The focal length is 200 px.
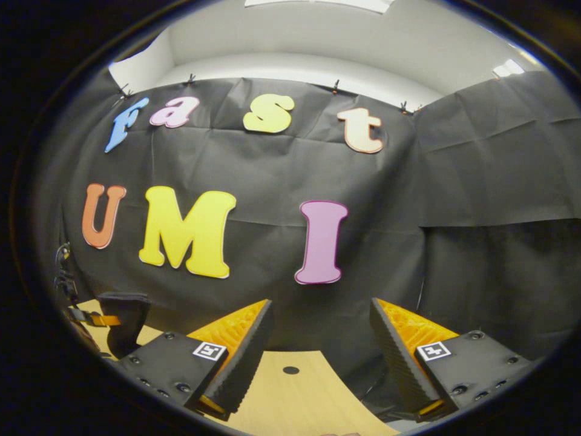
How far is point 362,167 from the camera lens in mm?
695

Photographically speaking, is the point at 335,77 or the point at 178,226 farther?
the point at 335,77

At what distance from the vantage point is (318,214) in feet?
2.188

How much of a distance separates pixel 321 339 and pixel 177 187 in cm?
87.7

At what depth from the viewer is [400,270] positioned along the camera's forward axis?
64.2 centimetres

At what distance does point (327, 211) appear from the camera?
2.199 feet

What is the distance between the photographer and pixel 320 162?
0.702 metres

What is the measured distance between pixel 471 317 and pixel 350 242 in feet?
1.864

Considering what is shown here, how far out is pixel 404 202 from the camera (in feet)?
2.253

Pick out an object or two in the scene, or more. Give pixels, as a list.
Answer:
- jeans (122, 321)

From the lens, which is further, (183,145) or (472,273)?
(183,145)

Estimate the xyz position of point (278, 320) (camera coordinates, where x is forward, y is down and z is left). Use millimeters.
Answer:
(644, 440, 60)

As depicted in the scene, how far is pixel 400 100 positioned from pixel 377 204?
803 mm

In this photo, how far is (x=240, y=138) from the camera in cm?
67.7

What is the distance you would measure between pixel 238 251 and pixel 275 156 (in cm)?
40.5

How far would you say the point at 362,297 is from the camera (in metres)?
0.674

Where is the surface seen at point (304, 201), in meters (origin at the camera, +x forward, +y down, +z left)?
(0.676, -0.064, -0.049)
